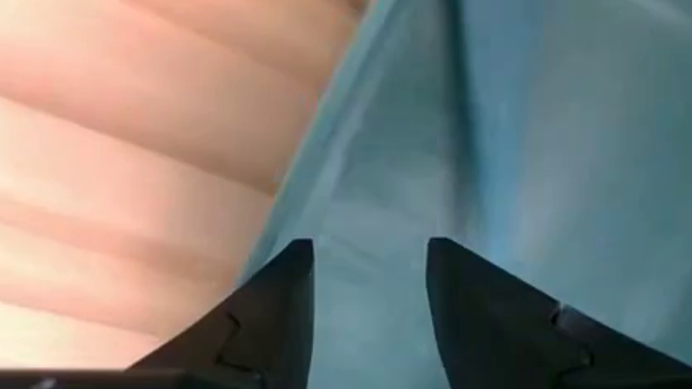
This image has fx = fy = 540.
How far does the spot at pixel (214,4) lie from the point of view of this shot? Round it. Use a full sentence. The distance from the camera to the spot at pixel (214,4) is 11 centimetres.
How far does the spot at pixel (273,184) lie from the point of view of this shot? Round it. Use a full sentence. The distance from the camera to the spot at pixel (273,184) is 13 centimetres.
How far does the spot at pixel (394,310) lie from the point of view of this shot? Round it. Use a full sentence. The distance from the camera to the spot at pixel (394,310) is 16 centimetres.
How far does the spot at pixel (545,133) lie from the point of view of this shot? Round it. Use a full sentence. The distance from the camera to the spot at pixel (545,133) is 15 centimetres.
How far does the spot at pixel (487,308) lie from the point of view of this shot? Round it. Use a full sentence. The distance from the camera to the spot at pixel (487,308) is 8 centimetres.
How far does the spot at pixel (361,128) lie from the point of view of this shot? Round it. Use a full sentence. The distance from the camera to the spot at pixel (361,128) is 14 centimetres.
